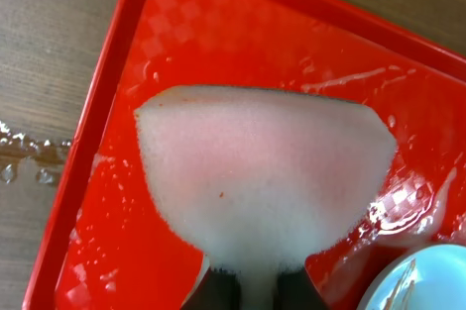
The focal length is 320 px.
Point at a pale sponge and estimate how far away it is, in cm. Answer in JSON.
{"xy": [266, 159], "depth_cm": 7.6}
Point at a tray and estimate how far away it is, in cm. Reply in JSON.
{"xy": [220, 23], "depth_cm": 23.8}
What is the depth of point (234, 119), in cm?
7.8
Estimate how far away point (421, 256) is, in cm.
27.6
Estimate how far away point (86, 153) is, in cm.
20.9
